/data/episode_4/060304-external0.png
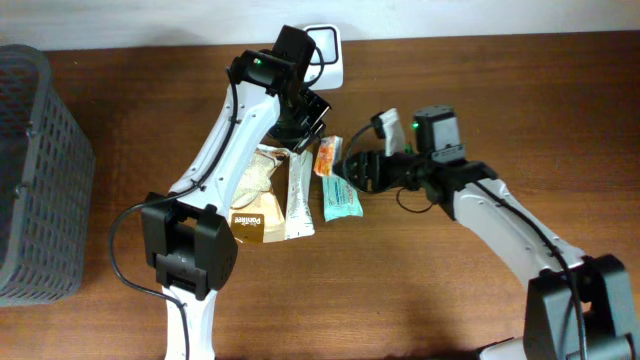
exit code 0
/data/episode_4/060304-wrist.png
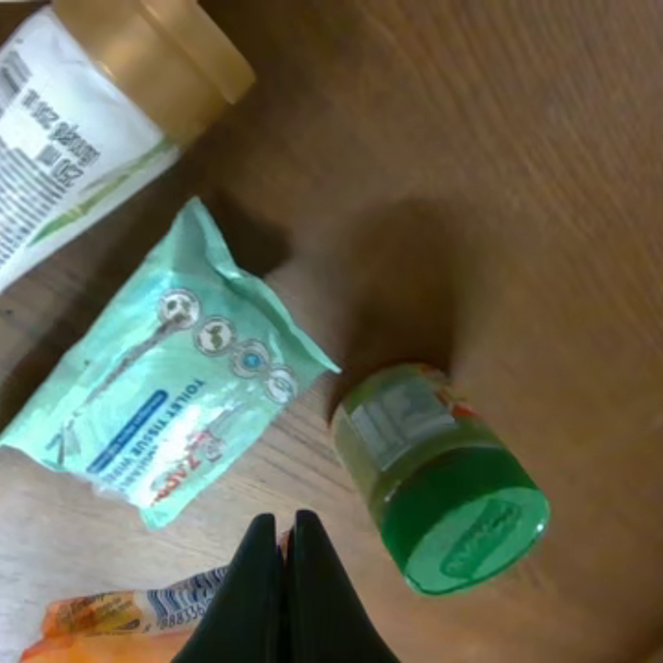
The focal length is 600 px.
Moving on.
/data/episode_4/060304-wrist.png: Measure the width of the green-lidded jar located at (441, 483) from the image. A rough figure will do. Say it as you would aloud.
six centimetres
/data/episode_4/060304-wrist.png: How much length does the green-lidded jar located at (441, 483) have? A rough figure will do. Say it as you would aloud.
ten centimetres
